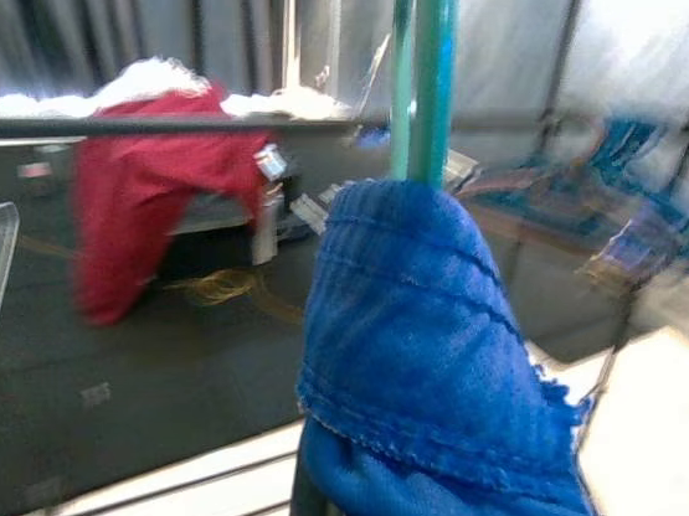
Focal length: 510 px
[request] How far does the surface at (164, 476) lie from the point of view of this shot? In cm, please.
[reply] About 102.0 cm
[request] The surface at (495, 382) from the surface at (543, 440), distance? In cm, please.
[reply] About 1.1 cm
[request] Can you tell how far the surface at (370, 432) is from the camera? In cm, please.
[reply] About 7.4 cm
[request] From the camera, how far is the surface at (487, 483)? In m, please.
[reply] About 0.070 m
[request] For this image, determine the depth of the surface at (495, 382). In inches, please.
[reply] About 2.9 in
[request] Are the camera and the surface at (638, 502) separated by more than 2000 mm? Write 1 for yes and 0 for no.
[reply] 0
